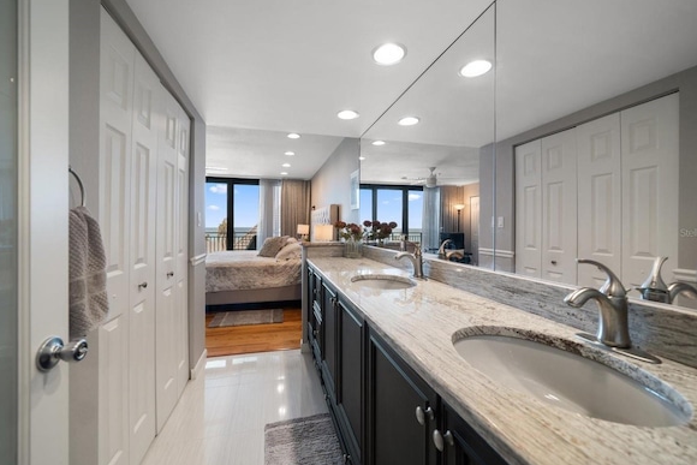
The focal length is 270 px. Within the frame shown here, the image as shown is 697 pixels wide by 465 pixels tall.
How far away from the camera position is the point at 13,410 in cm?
50

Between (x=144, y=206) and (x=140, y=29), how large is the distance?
0.85 meters

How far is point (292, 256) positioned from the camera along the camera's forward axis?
438 cm

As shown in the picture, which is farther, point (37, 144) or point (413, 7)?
point (413, 7)

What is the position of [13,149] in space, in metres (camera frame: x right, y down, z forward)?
(-0.67, -0.16, 0.52)

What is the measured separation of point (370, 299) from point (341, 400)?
652 millimetres

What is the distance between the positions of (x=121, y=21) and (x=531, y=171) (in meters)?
1.84

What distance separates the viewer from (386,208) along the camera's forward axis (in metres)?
2.43

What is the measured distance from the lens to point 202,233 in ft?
7.94

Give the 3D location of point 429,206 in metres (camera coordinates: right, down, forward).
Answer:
(0.53, -0.17, 1.80)

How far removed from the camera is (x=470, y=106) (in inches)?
57.3

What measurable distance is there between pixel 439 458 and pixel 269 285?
368 cm

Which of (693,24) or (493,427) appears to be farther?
(693,24)

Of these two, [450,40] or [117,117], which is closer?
[117,117]

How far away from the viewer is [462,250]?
150 centimetres

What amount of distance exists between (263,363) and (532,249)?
235cm

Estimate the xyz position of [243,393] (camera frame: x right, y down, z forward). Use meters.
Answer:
(-0.79, 1.21, 2.02)

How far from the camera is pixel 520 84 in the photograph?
45.8 inches

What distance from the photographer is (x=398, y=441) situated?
822 millimetres

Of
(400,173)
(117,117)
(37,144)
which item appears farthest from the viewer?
(400,173)

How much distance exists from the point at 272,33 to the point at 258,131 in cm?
237

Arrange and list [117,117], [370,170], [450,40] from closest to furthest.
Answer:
[117,117], [450,40], [370,170]

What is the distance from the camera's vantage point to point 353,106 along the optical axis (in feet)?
7.34
